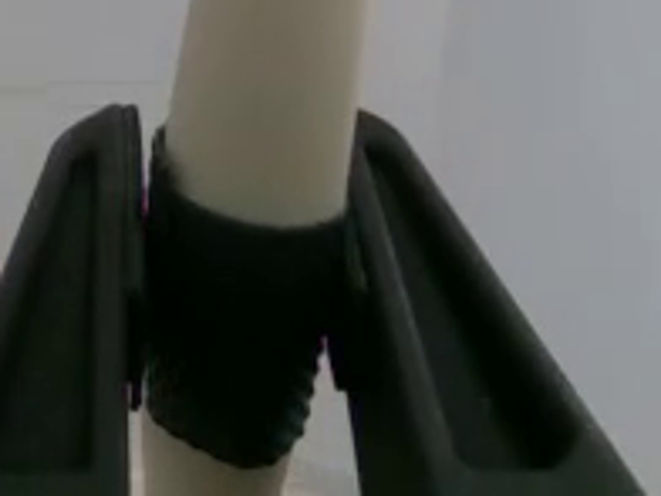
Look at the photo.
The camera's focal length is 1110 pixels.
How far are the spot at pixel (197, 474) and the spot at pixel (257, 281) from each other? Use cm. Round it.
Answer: My estimate is 2 cm.
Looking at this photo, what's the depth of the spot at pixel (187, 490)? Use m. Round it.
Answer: Roughly 0.11 m from the viewpoint.
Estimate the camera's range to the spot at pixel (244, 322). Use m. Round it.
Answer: The camera is 0.10 m from the spot at pixel (244, 322).
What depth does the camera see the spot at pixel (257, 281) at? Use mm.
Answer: Around 100 mm.
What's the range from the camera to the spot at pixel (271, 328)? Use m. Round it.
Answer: Roughly 0.10 m from the viewpoint.
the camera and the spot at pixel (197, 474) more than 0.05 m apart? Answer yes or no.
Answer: Yes
